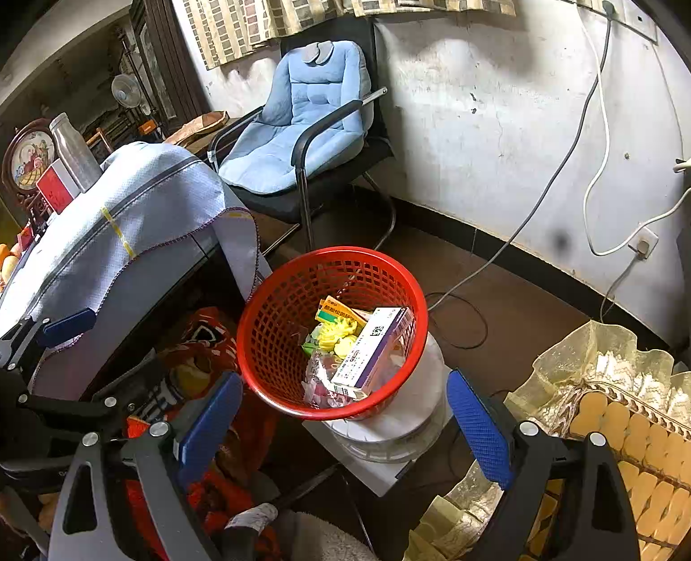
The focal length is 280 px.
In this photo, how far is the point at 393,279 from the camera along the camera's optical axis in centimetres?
31.5

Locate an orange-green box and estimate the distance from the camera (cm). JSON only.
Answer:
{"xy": [338, 312], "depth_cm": 32.2}

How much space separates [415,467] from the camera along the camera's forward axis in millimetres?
580

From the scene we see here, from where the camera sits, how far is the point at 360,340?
282 millimetres

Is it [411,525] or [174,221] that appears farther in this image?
[411,525]

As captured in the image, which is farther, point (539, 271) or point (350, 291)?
point (539, 271)

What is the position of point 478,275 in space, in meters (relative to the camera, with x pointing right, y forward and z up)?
(0.492, 0.942, 0.023)

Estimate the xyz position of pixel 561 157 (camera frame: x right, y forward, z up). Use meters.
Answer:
(0.572, 0.513, 0.341)

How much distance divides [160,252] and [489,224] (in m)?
0.96

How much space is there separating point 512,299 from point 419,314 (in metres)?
0.78

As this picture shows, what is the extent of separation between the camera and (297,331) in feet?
1.26

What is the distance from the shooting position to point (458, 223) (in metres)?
0.97

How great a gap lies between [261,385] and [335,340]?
3.85 inches

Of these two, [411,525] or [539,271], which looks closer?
[411,525]

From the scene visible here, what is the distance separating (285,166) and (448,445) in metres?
0.90

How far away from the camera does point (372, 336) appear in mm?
274

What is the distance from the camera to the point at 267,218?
4.529ft

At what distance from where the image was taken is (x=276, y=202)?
0.70 m

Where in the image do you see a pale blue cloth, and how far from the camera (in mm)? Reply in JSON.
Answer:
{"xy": [134, 229], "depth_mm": 188}
